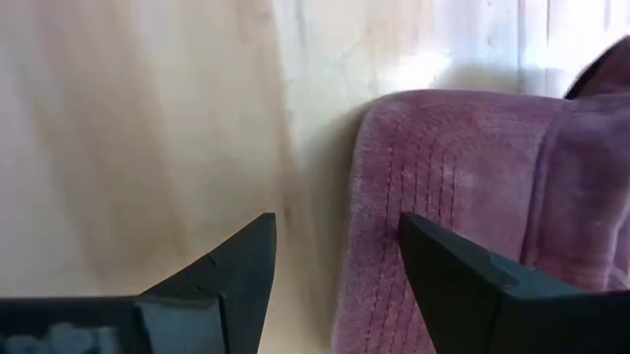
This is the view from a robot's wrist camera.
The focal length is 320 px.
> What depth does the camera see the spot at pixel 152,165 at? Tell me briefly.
9.1 centimetres, roughly.
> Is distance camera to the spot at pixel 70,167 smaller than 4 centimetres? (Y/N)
N
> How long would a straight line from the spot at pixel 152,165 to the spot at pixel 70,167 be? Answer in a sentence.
The distance is about 1.9 centimetres.
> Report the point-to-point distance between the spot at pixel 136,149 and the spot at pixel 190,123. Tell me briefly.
Around 1.7 centimetres.
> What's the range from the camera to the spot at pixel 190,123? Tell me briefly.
Roughly 9.6 centimetres.
